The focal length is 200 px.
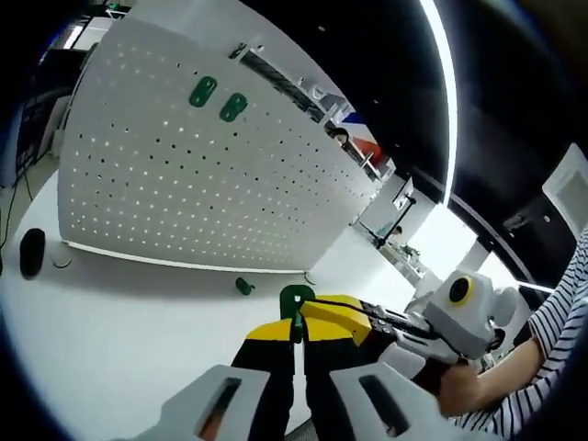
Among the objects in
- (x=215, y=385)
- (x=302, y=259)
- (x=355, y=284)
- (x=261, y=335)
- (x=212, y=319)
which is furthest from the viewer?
(x=355, y=284)

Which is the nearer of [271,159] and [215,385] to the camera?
[215,385]

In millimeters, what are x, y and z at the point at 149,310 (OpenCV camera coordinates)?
(-238, 135, 228)

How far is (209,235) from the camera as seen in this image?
0.351 m

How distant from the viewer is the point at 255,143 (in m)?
0.283

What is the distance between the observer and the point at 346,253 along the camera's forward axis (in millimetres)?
1158

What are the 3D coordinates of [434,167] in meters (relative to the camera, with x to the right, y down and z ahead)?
(3.191, -1.385, 3.493)

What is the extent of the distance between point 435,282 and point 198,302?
523.2 centimetres

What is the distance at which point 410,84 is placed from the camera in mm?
1824

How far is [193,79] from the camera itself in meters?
0.168

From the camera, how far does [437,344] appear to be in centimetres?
10.1

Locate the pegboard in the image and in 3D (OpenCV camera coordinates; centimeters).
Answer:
(184,184), at (-17.2, -6.7, 26.0)

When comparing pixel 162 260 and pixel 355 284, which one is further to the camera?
pixel 355 284

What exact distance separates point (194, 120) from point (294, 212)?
0.286 meters

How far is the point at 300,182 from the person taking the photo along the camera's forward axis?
15.25 inches

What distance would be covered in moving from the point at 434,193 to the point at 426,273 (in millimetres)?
2312

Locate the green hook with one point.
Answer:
(296, 299)

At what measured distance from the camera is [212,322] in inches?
11.71

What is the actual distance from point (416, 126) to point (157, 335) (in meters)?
3.972
